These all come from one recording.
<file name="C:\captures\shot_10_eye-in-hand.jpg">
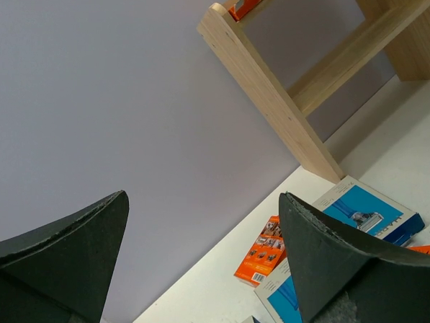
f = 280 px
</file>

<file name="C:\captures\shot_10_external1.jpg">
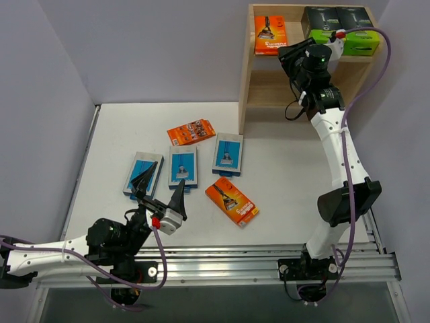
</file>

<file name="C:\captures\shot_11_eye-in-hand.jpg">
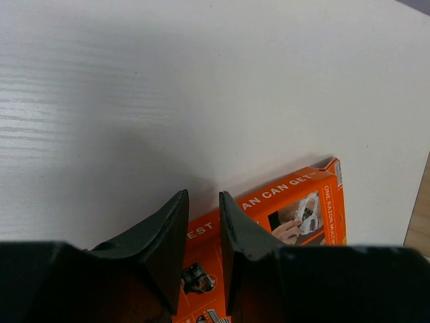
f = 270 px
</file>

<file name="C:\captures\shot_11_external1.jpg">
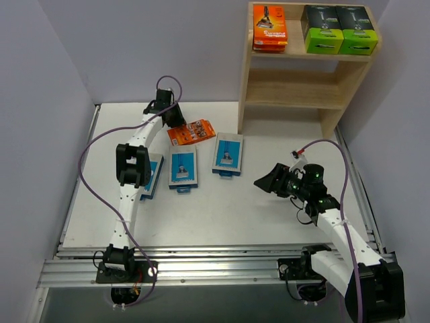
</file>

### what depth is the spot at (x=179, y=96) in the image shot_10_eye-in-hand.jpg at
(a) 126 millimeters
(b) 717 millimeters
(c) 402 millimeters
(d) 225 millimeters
b

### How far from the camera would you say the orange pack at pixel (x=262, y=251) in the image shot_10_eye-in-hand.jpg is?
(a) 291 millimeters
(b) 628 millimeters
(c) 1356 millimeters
b

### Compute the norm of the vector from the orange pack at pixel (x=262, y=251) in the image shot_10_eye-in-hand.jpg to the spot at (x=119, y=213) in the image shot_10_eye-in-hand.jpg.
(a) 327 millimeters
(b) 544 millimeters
b

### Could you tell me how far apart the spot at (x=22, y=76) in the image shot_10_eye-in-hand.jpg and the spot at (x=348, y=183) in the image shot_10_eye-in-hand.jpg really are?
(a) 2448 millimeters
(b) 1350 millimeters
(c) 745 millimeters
c

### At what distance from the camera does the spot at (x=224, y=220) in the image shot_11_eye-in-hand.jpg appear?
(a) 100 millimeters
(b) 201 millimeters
a

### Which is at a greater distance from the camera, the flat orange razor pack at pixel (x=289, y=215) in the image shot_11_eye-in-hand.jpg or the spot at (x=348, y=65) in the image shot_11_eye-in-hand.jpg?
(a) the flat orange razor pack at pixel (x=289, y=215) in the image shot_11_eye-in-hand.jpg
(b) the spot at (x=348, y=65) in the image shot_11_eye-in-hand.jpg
b

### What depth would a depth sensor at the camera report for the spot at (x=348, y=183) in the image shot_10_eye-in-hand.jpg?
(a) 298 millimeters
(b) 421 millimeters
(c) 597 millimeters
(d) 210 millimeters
c

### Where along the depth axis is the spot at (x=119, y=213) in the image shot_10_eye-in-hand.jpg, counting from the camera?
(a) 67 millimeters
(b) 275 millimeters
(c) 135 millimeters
c

